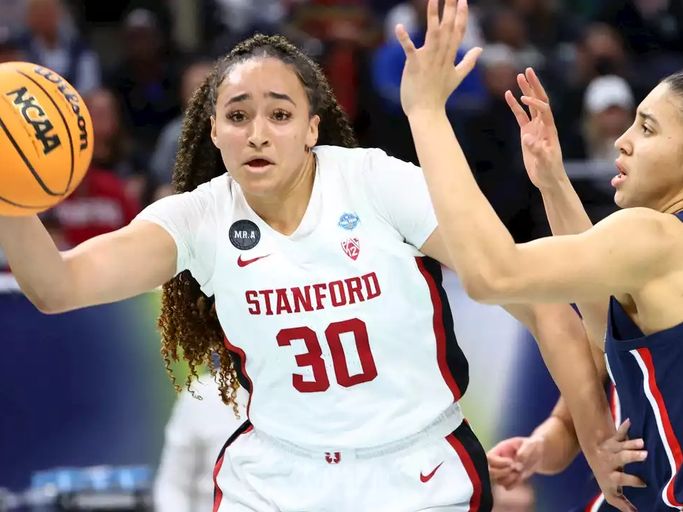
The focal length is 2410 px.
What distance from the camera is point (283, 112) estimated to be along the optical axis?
6878 mm

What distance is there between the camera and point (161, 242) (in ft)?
22.2

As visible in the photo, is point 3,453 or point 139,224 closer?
point 139,224

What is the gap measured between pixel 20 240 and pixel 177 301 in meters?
1.42

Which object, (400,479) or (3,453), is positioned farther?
(3,453)

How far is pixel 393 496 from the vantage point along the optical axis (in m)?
6.63

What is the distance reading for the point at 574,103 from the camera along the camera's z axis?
1766cm

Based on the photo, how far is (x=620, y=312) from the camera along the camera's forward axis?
249 inches

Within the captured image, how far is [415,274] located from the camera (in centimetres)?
679

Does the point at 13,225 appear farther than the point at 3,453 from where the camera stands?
No

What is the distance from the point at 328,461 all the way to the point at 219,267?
63 centimetres

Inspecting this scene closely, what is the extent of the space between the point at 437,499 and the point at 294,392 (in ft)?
1.64

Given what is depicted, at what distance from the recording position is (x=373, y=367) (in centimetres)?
667

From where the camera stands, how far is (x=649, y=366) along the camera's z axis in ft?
20.1

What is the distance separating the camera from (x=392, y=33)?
18824 millimetres

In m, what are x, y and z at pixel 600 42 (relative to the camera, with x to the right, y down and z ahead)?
(2.04, -1.68, 18.91)

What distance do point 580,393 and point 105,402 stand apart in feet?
15.2

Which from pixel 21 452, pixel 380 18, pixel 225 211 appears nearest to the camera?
pixel 225 211

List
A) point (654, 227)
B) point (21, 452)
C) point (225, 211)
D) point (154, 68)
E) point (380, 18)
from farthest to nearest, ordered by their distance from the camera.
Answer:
point (380, 18), point (154, 68), point (21, 452), point (225, 211), point (654, 227)

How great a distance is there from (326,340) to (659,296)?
108cm

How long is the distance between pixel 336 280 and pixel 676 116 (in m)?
1.05

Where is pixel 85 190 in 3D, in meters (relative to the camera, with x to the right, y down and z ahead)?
(-1.58, -0.41, 14.88)

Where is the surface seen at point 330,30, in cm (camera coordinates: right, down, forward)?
(-9, -175, 1860)
